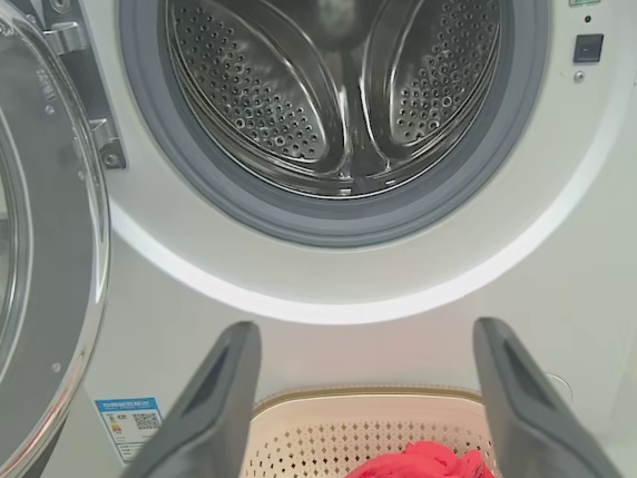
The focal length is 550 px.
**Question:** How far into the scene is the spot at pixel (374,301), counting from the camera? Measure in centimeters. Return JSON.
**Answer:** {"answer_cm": 53.1}

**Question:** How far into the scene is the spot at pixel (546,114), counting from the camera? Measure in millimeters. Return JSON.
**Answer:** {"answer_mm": 447}

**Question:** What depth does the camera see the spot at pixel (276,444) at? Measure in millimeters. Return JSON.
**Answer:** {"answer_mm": 534}

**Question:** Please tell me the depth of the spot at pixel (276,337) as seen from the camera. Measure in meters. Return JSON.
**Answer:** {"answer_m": 0.542}

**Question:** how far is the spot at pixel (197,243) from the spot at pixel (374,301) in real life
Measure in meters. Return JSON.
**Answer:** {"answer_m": 0.177}

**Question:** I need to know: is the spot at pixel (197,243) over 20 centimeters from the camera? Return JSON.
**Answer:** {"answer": true}

